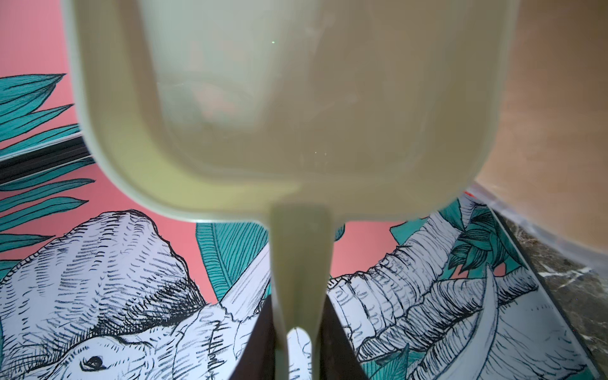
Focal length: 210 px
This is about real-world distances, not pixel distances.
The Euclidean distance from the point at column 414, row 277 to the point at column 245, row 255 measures 319 millimetres.
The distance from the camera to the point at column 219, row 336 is 363 millimetres.
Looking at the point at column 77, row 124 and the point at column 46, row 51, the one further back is the point at column 77, row 124.
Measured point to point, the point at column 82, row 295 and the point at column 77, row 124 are 319 millimetres apart.
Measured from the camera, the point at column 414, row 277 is 396 millimetres away.
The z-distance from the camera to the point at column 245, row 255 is 406 millimetres.
